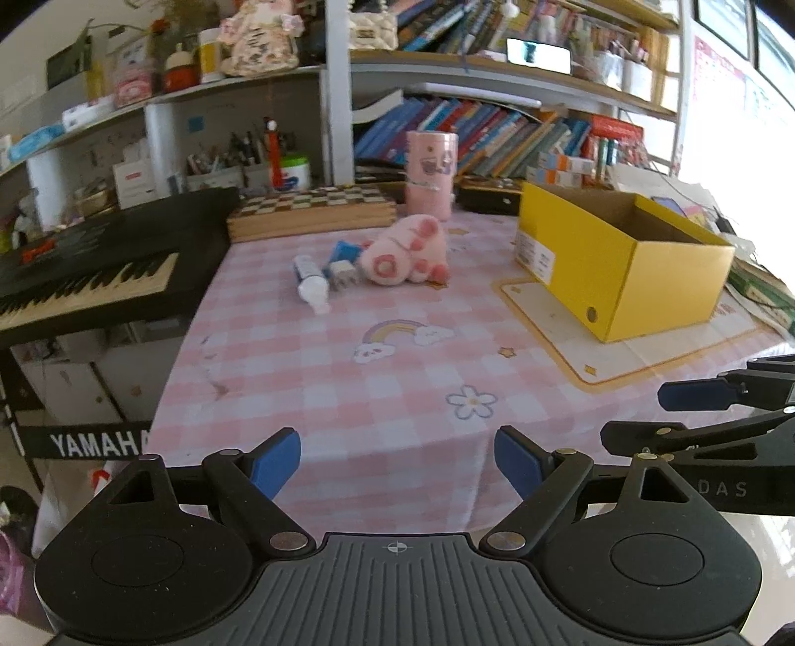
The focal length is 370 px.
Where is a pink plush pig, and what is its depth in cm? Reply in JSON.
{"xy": [412, 250], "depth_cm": 41.6}
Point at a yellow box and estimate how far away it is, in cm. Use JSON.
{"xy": [627, 265], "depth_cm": 29.8}
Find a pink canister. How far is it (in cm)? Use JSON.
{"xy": [432, 153], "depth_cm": 56.9}
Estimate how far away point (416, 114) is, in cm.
71.1
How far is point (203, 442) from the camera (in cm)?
25.1
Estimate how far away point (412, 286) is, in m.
0.444
